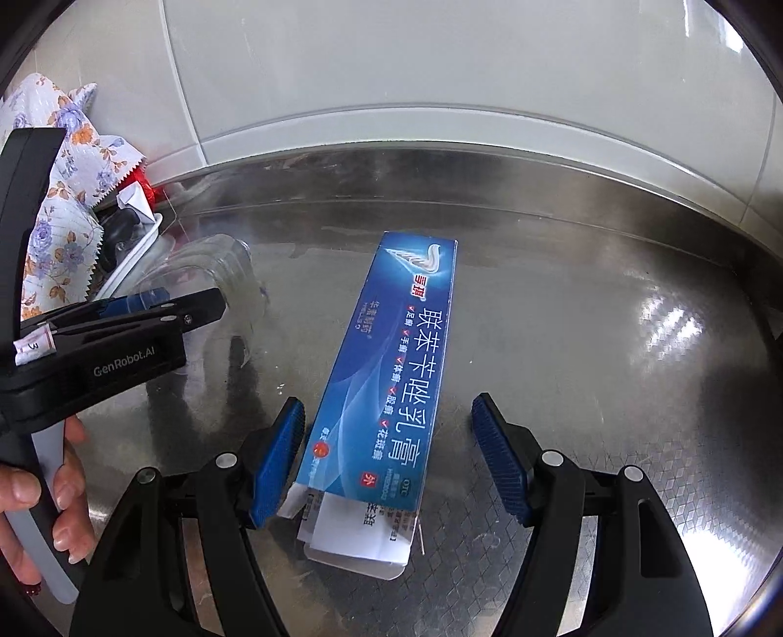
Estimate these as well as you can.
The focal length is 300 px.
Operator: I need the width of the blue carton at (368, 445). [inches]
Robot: My estimate is 1.5 inches.
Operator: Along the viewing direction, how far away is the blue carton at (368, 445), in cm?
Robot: Around 9.1 centimeters.
